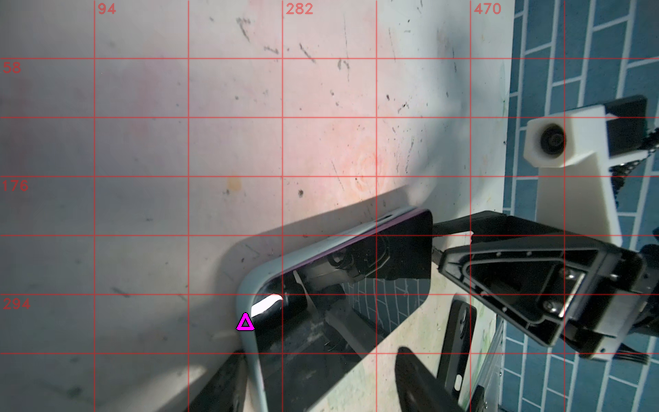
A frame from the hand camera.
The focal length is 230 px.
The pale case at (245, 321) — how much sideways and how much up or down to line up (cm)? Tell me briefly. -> 3 centimetres left and 2 centimetres up, roughly.
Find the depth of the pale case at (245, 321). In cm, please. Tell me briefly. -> I'd say 9 centimetres.
